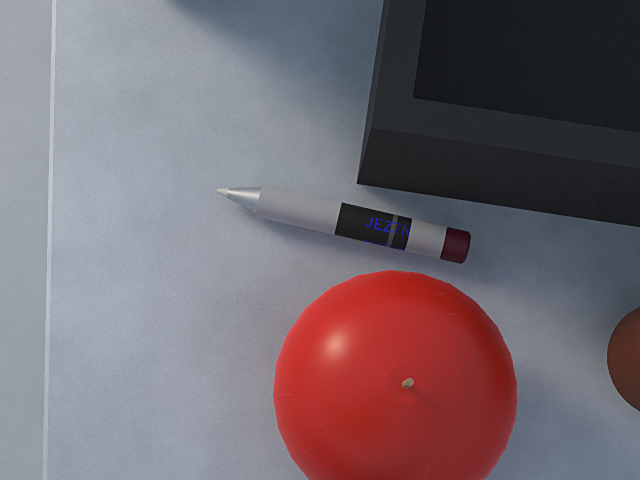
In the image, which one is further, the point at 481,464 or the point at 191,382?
the point at 191,382

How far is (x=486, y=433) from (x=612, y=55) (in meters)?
0.173

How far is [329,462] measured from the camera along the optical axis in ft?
1.162

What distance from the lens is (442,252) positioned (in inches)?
16.59

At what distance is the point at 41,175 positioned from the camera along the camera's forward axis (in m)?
1.075

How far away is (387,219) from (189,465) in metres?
0.116

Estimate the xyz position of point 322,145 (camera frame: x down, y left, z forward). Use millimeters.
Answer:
(-36, -1, 438)

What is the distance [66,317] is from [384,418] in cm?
14.0

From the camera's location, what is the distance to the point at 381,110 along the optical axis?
363 mm

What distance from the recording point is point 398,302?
358mm

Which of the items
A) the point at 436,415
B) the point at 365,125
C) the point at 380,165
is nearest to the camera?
the point at 436,415

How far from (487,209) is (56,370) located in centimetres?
17.3

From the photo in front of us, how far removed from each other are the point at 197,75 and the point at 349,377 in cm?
15.3

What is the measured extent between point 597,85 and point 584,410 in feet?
0.413

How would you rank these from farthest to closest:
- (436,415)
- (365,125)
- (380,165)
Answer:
1. (365,125)
2. (380,165)
3. (436,415)

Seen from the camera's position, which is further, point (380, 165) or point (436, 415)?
point (380, 165)

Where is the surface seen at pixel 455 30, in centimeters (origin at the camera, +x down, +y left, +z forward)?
(-8.2, -5.3, 44.6)

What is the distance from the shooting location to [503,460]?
41.7 centimetres

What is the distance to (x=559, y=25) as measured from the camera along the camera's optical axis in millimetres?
447

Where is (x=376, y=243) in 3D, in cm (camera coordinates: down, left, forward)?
(0.1, -2.1, 42.4)

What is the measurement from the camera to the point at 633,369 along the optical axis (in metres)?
0.395

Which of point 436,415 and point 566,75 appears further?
point 566,75

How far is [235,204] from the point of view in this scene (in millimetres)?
433
